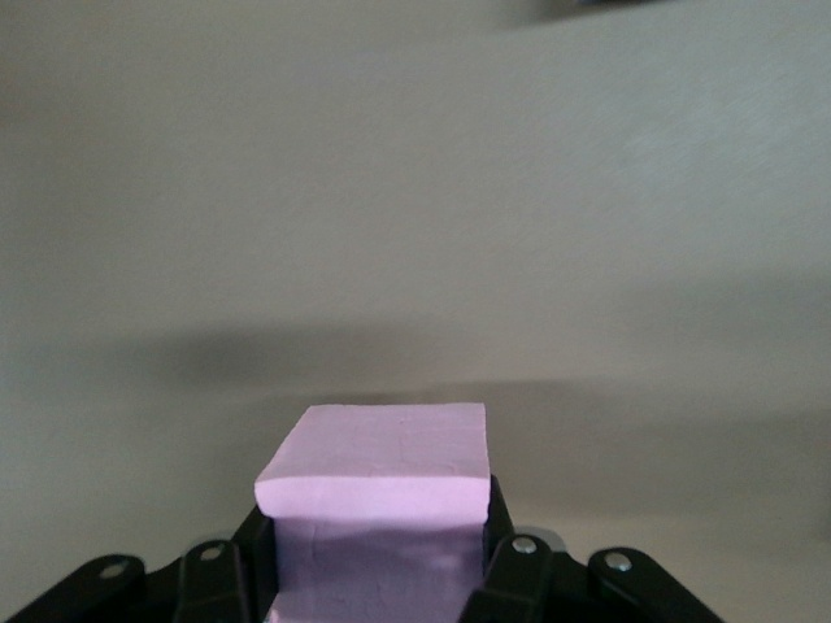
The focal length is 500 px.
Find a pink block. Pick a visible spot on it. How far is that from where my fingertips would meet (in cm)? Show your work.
Where the fingertips would meet: pixel (385, 496), depth: about 16.4 cm
Pink block: pixel (373, 492), depth: about 12.9 cm
Ahead = object depth - fingertip depth = 12.9 - 16.4 = -3.5 cm
Right of the fingertips: about -0.1 cm
Down from the fingertips: about -1.4 cm
Total distance = sqrt(ahead^2 + right^2 + down^2) = sqrt((-3.5)^2 + (-0.1)^2 + (-1.4)^2) = 3.8 cm
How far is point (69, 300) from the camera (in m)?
0.269
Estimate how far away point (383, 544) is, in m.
0.130
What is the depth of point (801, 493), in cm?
23.6
